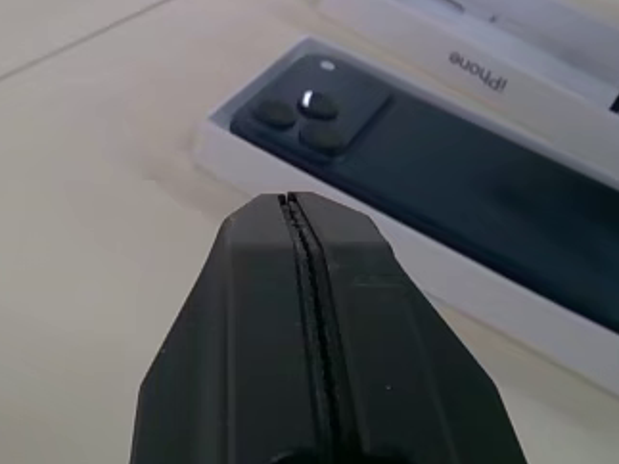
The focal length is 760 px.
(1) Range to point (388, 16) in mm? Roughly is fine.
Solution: About 386 millimetres.
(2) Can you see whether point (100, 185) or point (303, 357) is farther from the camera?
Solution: I'd go with point (100, 185).
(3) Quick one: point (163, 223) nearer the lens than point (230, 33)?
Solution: yes
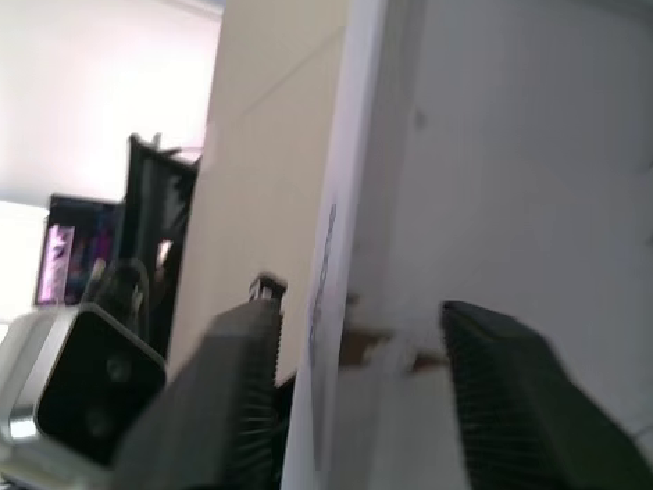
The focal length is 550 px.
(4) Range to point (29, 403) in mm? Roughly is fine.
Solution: About 140 millimetres.
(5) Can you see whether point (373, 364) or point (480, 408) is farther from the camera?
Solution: I'd go with point (373, 364).
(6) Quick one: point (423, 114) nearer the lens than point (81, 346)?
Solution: yes
